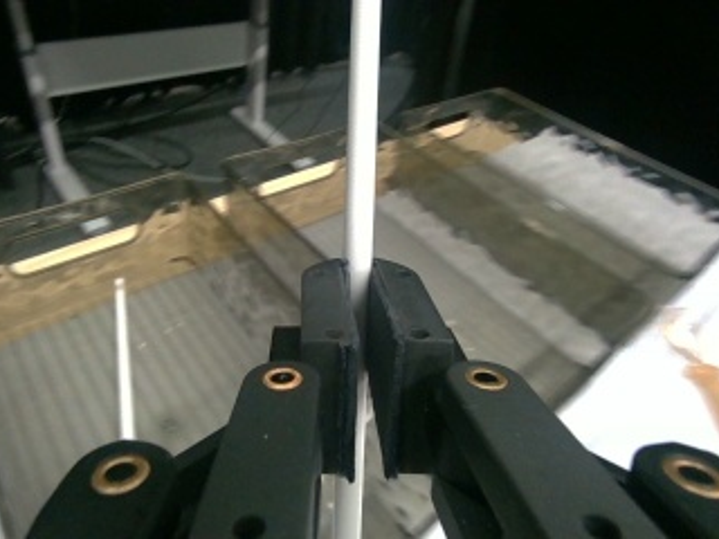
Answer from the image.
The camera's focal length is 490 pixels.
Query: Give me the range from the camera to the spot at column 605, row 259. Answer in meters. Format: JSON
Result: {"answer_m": 0.470}
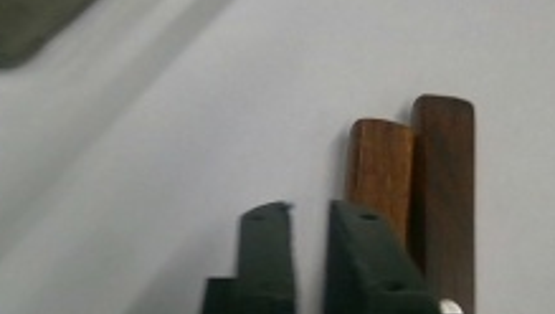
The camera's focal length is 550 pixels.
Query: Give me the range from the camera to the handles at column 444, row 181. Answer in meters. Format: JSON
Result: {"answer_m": 0.131}
